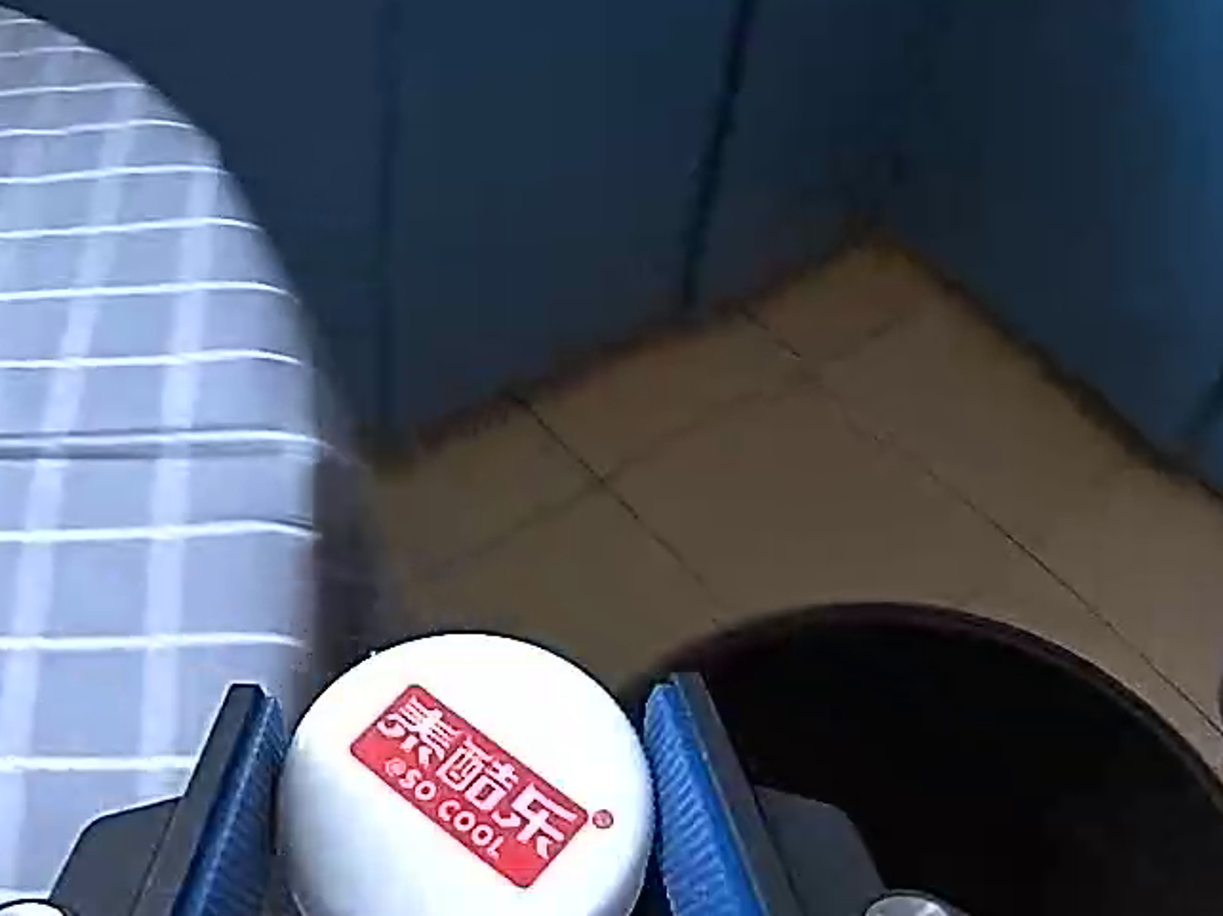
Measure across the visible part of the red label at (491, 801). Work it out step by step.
Physical span ~ 2.4 cm
Endpoints: (376, 720), (561, 850)
Span in pixels = sqrt((561 - 376)**2 + (850 - 720)**2) = 226 px
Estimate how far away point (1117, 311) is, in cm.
110.8
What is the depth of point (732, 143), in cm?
105.8
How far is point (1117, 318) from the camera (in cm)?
111.2
